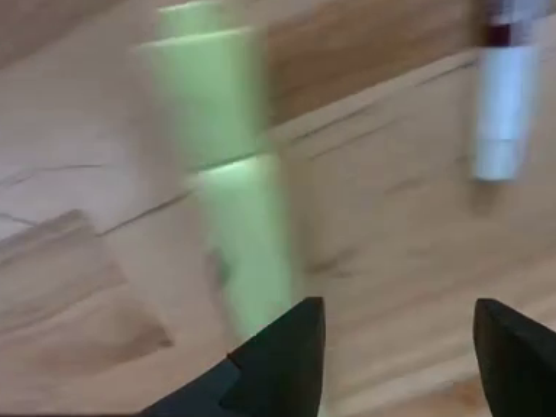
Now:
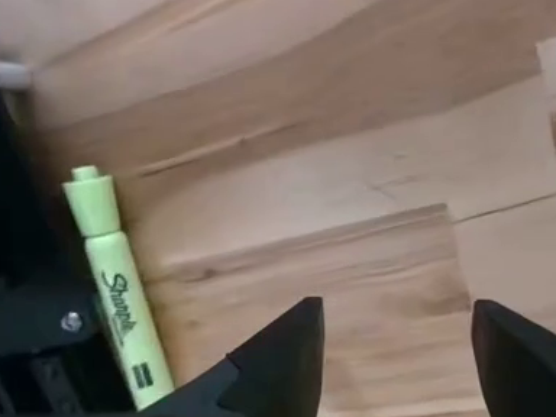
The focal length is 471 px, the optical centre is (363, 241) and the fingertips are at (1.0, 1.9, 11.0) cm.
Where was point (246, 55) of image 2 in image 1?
out of view
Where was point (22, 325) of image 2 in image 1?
out of view
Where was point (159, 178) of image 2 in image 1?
out of view
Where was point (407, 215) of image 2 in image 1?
[28, 235]
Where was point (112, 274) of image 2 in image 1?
out of view
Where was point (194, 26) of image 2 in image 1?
out of view
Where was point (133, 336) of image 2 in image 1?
out of view
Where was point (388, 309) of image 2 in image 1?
[58, 367]
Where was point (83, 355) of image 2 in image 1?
out of view
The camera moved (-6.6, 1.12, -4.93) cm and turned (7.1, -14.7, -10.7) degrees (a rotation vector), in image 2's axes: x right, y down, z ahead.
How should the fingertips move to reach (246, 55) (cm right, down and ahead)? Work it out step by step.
Match in image 1: out of view, so can't triangulate
Estimated depth ~ 17.5 cm
Right of the camera = (x - centre x) * depth / focal length = (246 - 363) * 17.5 / 471 = -4.3 cm
Down from the camera = (y - centre y) * depth / focal length = (55 - 241) * 17.5 / 471 = -6.9 cm
Offset = (right, down, depth) - fingertips = (-4.3, -6.9, 17.5) - (1.0, 1.9, 11.0) = (-5.3, -8.8, 6.5) cm
Would the fingertips close on that exact spot? no
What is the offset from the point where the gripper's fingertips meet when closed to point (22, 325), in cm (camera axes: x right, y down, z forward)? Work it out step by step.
Match in image 1: out of view, so can't triangulate
Estimated depth ~ 20.9 cm
Right of the camera ~ -15.4 cm
Down from the camera ~ 3.8 cm
Offset = (right, down, depth) - fingertips = (-15.4, 3.8, 20.9) - (1.0, 1.9, 11.0) = (-16.4, 1.9, 9.9) cm
Would the fingertips close on that exact spot? no
